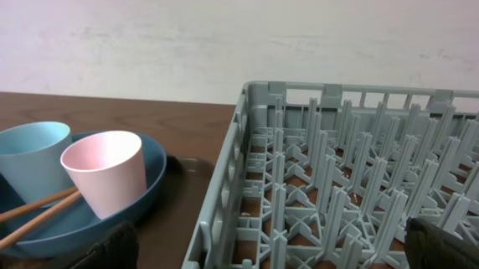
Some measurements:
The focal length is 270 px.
Does the right side of the frame lie nearer to the blue plate at [71, 234] than the left side does?
Answer: no
A card covers exactly one half of the image, left or right. Which half must it be if the part of the blue plate at [71, 234] is hidden?
Answer: left
Measured horizontally, which side edge of the photo is a shorter distance from the pink cup: left or right?
Answer: left
Hit the pink cup sideways toward the nearest side edge of the frame. Which way is that, right or left?
Answer: left
